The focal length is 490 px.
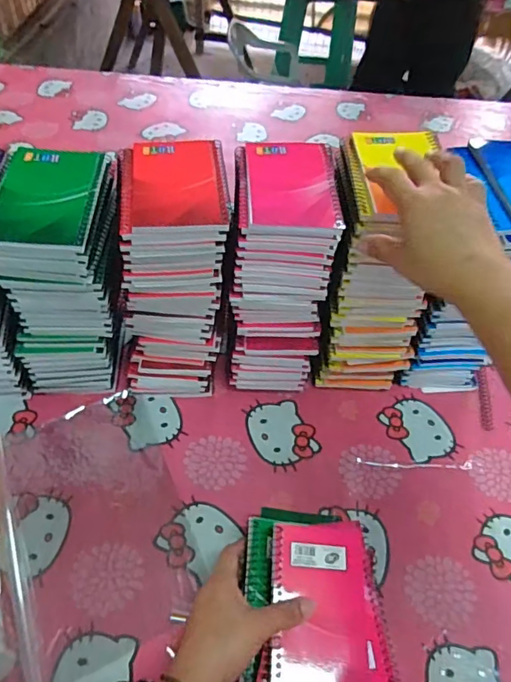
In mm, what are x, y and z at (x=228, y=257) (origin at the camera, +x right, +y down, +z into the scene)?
(-24, -76, 449)

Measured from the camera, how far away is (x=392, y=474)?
54.8 centimetres

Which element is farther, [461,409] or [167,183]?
[461,409]

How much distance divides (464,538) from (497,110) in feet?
3.41

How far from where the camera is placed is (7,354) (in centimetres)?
50.7

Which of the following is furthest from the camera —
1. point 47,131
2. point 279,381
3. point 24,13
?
point 24,13

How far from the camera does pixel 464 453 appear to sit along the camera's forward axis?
0.57 metres

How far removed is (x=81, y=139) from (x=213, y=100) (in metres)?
0.30

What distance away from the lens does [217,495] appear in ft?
1.71

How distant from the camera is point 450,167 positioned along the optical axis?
1.254 ft

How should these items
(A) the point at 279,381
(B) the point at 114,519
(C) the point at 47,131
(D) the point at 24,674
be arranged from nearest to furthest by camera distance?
1. (D) the point at 24,674
2. (B) the point at 114,519
3. (A) the point at 279,381
4. (C) the point at 47,131

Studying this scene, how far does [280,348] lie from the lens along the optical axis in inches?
21.58

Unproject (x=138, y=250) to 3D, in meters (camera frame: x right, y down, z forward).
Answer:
(-0.101, -0.078, 0.425)

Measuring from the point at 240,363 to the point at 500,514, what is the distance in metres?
0.32

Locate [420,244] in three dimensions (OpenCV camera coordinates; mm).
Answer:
(118, -69, 352)

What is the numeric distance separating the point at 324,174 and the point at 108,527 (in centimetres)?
40.4

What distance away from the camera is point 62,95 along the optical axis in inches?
40.86

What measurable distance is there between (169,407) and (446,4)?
1787 millimetres

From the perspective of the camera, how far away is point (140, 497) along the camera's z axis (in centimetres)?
51.5

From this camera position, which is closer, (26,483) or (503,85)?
(26,483)

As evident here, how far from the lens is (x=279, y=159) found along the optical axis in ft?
1.57

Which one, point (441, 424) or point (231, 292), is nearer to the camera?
point (231, 292)

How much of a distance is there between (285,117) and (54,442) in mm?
806
